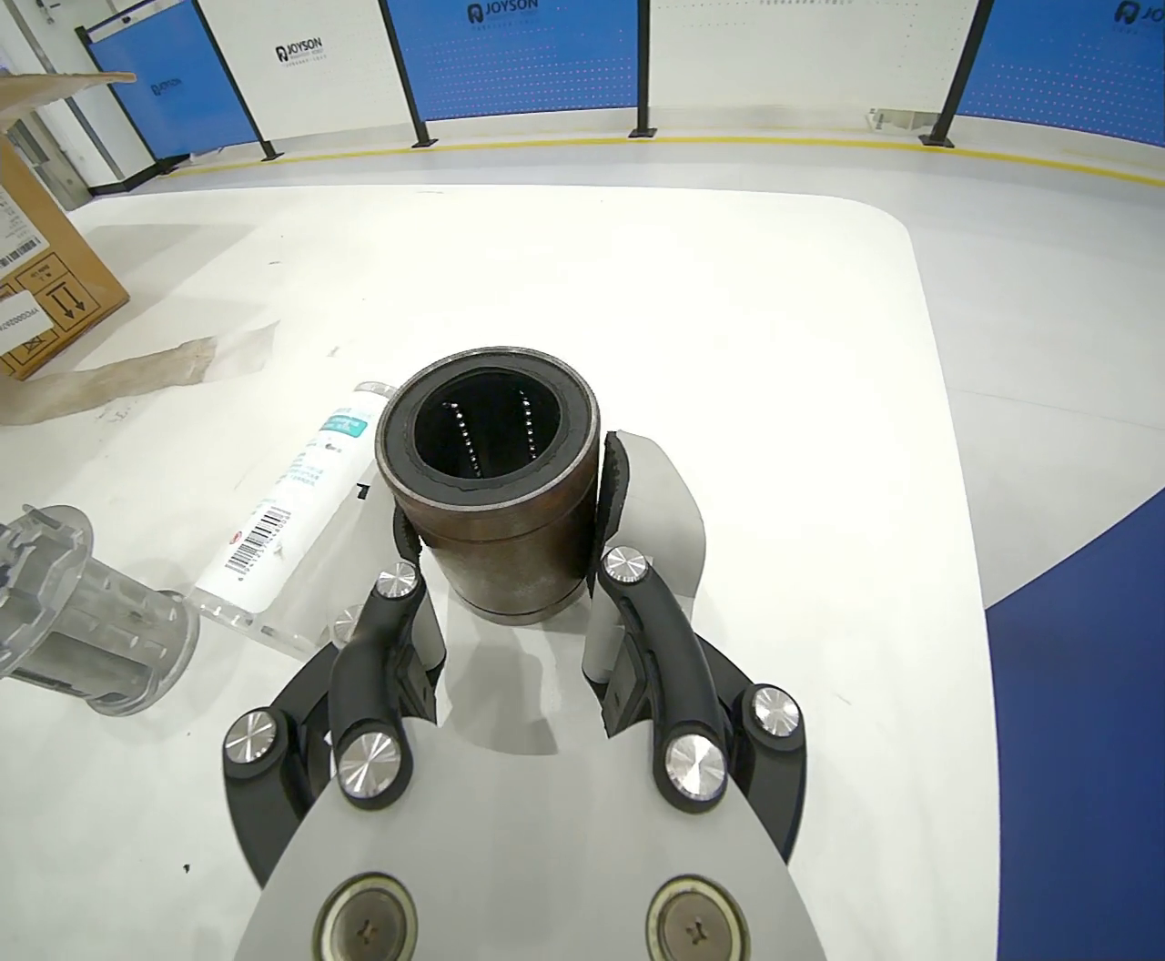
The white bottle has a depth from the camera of 12.8 cm.
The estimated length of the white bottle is 9.0 cm.
